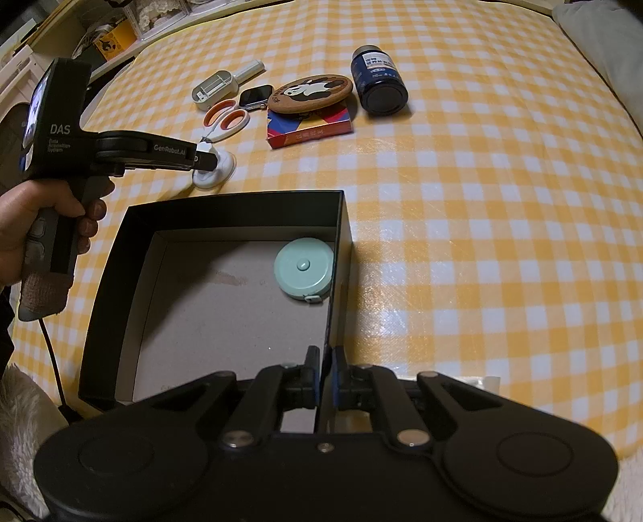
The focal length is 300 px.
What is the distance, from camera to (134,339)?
0.772ft

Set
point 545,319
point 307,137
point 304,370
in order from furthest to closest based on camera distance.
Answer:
point 307,137, point 545,319, point 304,370

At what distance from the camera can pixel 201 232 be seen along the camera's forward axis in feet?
0.82

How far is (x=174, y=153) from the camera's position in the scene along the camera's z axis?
187 millimetres

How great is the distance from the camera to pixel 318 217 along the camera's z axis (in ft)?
0.71

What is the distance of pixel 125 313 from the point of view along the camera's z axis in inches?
9.02

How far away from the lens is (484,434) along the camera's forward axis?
0.05 m

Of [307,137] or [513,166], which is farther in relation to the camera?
[307,137]

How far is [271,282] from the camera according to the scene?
240 millimetres

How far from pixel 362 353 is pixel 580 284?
0.20m

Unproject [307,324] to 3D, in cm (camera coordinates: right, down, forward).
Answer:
(-1.6, 3.5, 22.5)

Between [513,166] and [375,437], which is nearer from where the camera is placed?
[375,437]

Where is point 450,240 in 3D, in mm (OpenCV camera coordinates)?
(100, -31, 231)

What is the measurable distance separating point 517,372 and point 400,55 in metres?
0.39

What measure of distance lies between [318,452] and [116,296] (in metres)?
0.25

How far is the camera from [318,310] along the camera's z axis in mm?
227

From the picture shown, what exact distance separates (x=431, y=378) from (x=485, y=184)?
228mm

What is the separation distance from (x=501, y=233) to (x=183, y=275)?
28.9 centimetres

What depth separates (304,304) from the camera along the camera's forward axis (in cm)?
23.0

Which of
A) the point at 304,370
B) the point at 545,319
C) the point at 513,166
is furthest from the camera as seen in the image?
the point at 513,166

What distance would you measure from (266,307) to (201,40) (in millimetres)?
557

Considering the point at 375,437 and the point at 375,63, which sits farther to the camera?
the point at 375,63

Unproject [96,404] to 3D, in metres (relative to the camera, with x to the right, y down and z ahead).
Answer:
(-0.168, 0.092, 0.154)
